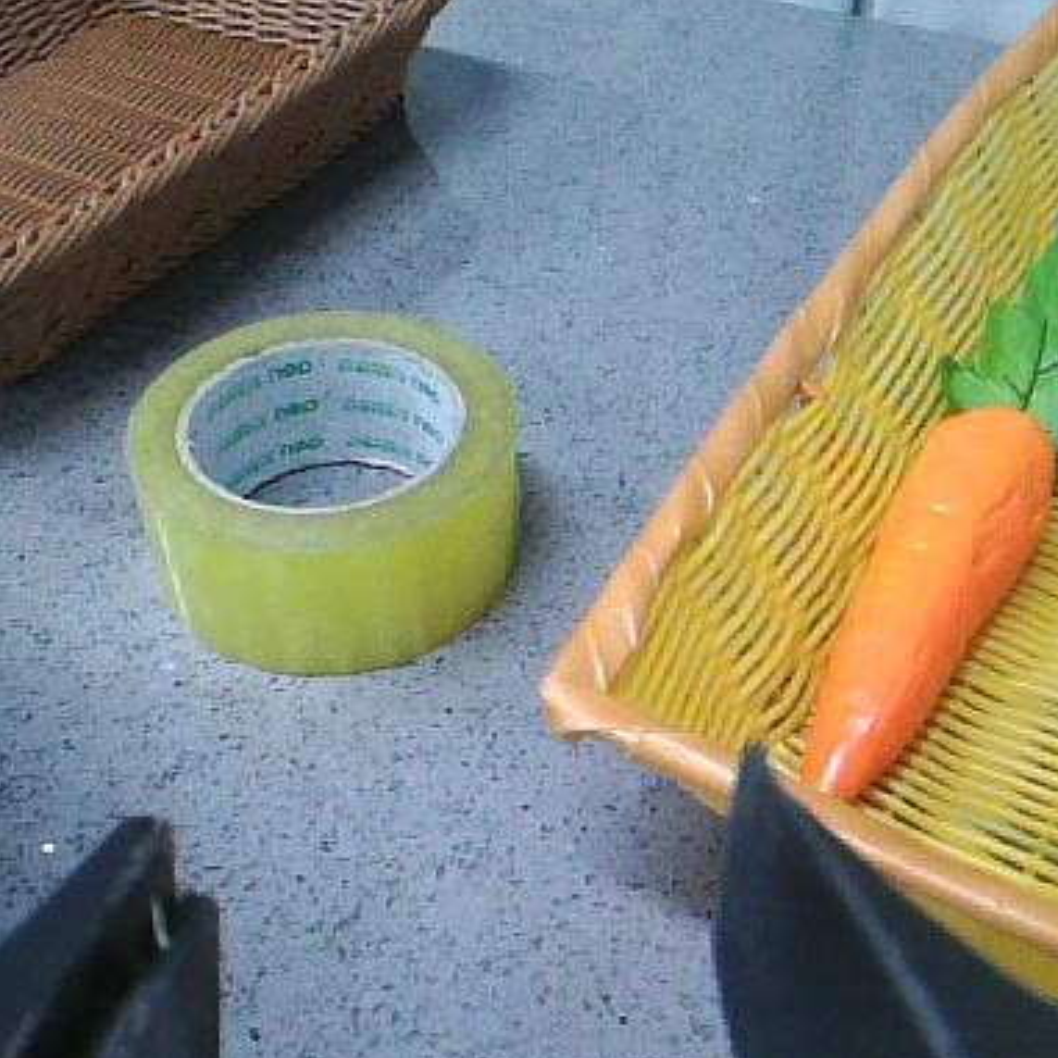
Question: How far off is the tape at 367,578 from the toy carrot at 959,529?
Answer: Roughly 6.0 inches.

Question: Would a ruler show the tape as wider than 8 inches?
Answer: No.

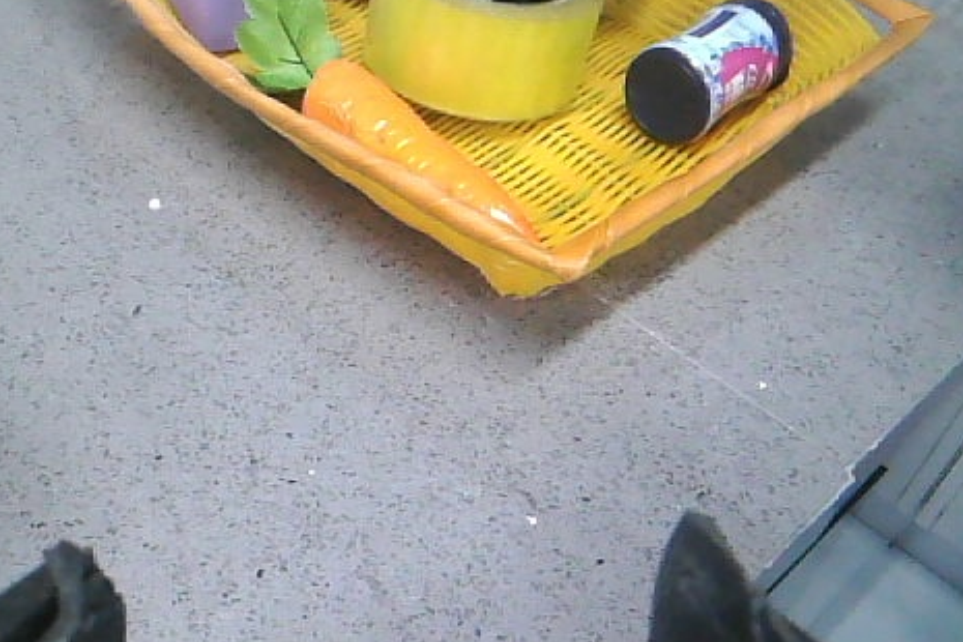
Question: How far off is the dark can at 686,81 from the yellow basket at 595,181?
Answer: Roughly 2.3 inches.

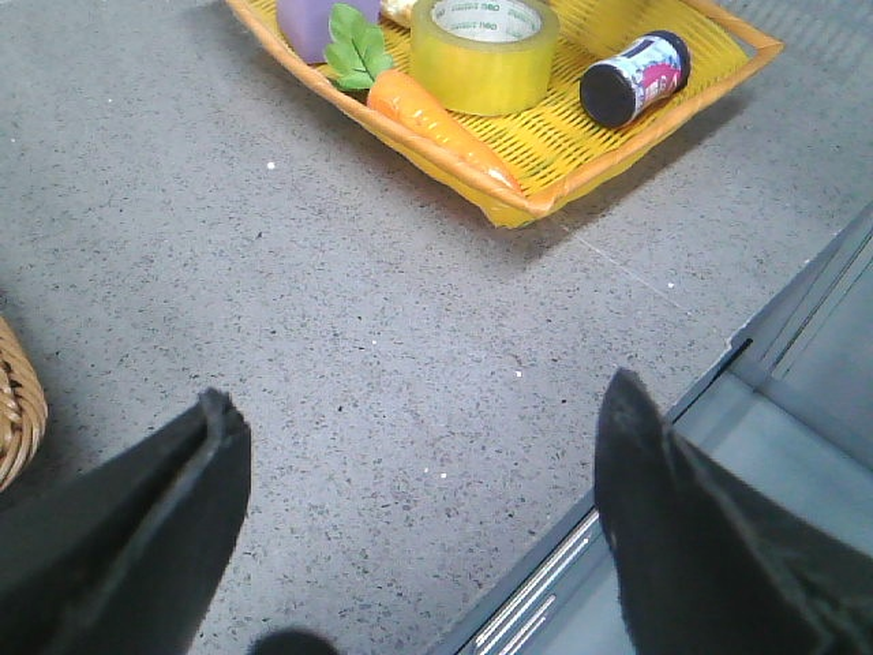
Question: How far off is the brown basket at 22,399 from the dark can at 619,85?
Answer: Roughly 15.7 inches.

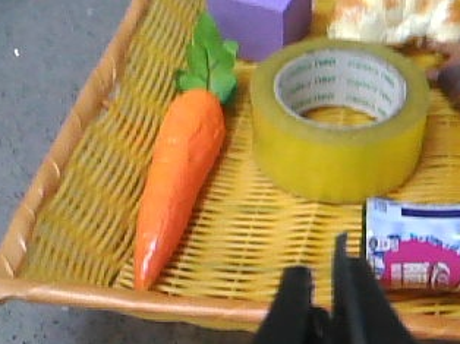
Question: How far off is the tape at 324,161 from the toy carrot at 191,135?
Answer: Roughly 3.4 inches.

